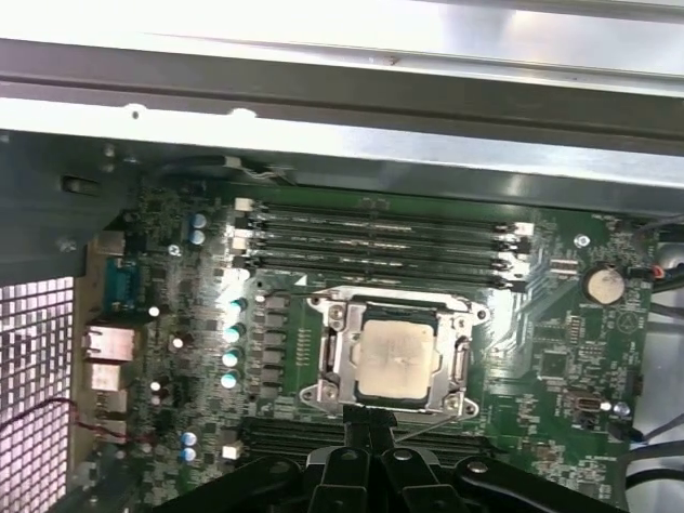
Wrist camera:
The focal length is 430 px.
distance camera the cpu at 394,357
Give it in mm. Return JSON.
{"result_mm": 240}
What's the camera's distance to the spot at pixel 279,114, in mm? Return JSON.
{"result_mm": 92}
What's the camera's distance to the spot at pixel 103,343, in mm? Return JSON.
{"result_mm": 220}
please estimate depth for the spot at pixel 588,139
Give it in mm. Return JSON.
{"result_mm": 92}
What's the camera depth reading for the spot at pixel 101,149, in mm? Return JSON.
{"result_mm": 170}
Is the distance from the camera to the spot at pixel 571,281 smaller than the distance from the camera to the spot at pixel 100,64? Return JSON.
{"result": false}
